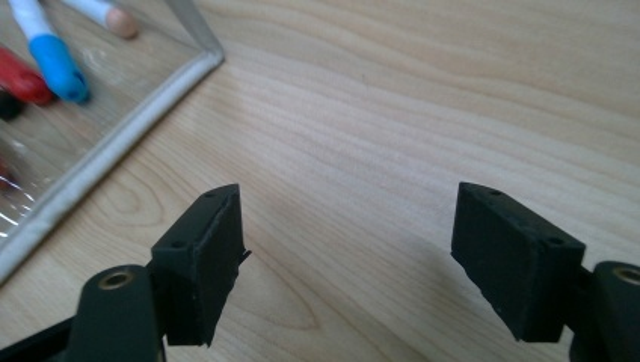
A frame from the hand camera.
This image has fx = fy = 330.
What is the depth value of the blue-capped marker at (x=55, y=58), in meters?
Approx. 0.164 m.
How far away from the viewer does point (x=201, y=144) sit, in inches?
Approx. 5.9 in.
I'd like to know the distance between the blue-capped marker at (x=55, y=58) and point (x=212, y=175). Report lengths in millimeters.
Approx. 108 mm.
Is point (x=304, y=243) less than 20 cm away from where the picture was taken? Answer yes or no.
Yes.
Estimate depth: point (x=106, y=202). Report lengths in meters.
Approx. 0.142 m.
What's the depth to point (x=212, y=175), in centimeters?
Approx. 14.1 cm.
